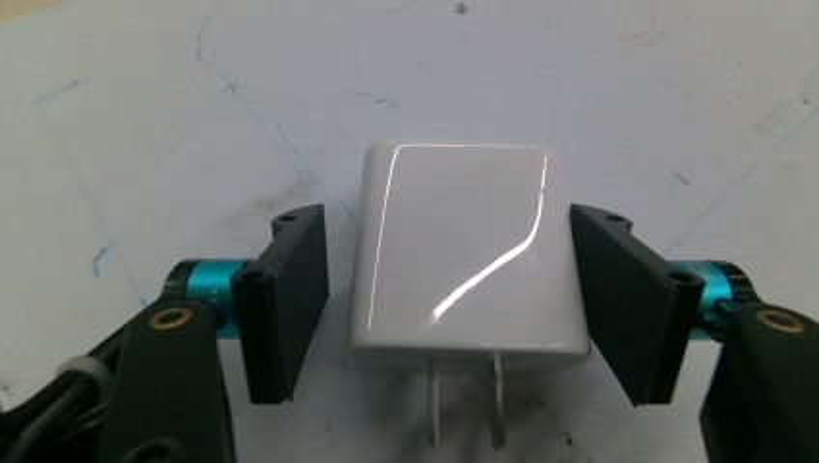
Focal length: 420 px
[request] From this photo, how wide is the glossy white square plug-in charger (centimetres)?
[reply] Around 4.1cm
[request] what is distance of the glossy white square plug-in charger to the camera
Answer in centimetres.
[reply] Around 7.4cm
